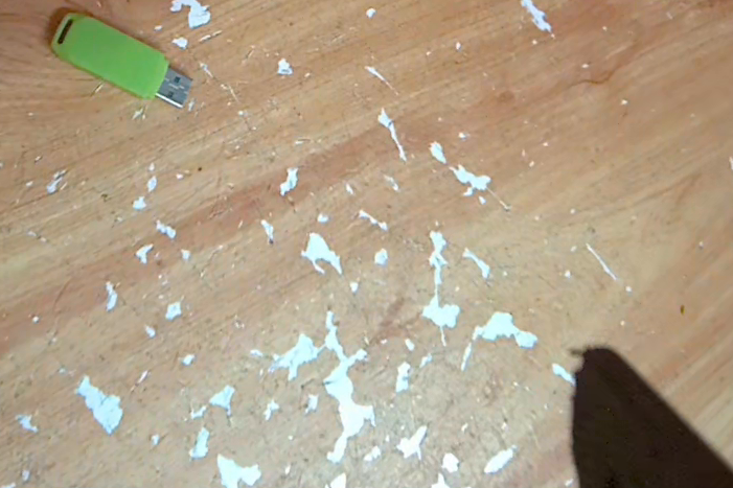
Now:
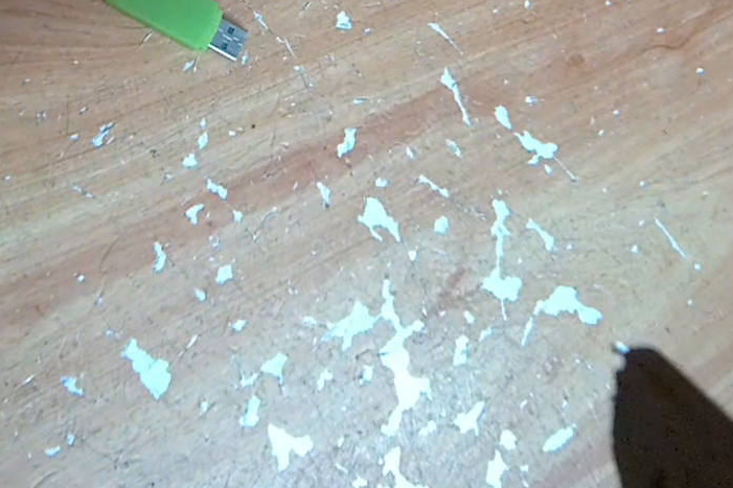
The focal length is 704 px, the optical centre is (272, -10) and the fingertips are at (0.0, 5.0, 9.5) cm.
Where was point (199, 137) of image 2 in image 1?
[148, 181]
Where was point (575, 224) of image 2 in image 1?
[510, 251]
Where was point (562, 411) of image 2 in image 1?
[502, 432]
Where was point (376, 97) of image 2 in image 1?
[317, 138]
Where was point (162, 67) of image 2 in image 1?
[113, 116]
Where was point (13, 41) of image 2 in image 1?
out of view
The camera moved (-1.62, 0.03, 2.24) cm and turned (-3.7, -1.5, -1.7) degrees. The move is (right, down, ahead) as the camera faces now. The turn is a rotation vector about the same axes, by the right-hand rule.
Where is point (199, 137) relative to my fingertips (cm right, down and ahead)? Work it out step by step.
In image 1: (148, 181)
Lens distortion: small
Without the rotation = (148, 181) rotated by (3.7, 1.5, 1.7) degrees = (164, 129)
Parallax in x = 164 - 199 = -35 px
Pixels from centre = 164 - 272 = -108 px
Depth = (focal length * move right - pixels from centre * move ahead) / parallax = (704 * (-1.62) - (-108) * 2.24) / (-35) = (-1140.48 - (-241.92)) / (-35) = -898.56 / (-35) = 25.7 cm
Right of the camera: about -2.7 cm
Down from the camera: about 5.0 cm
Offset = (right, down, depth) - fingertips = (-2.7, 5.0, 25.7) - (0.0, 5.0, 9.5) = (-2.7, 0.0, 16.2) cm
Between the fingers? no
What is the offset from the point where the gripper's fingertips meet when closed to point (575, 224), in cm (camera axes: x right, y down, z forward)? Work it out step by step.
In image 1: (510, 251)
Lens distortion: small
Without the rotation = (510, 251) rotated by (3.7, 1.5, 1.7) degrees = (518, 210)
Parallax in x = 518 - 575 = -57 px
Pixels from centre = 518 - 272 = 246 px
Depth = (focal length * move right - pixels from centre * move ahead) / parallax = (704 * (-1.62) - 246 * 2.24) / (-57) = (-1140.48 - 551.04) / (-57) = -1691.52 / (-57) = 29.7 cm
Right of the camera: about 12.8 cm
Down from the camera: about 9.2 cm
Offset = (right, down, depth) - fingertips = (12.8, 9.2, 29.7) - (0.0, 5.0, 9.5) = (12.8, 4.2, 20.2) cm
Between the fingers? no
